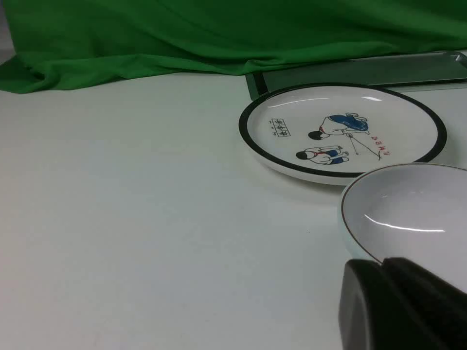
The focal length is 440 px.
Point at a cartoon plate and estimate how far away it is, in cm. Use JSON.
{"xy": [325, 131], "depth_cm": 45.0}
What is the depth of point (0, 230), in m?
0.369
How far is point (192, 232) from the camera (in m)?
0.348
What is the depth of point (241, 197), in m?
0.380
